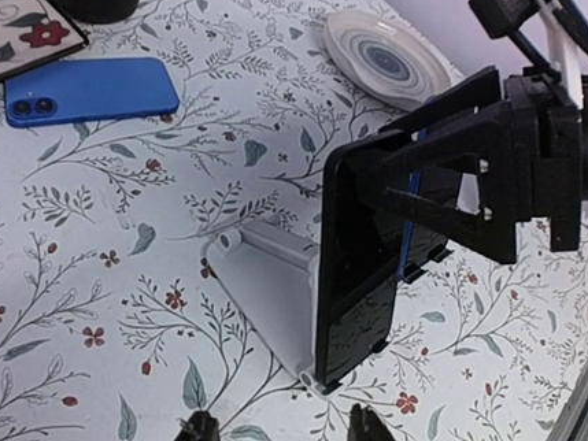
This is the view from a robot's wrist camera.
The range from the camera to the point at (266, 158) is 39.3 cm.
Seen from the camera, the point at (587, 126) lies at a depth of 17.5 cm.
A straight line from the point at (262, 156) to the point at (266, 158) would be 0.4 cm long.
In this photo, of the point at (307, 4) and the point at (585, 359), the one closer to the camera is the point at (585, 359).
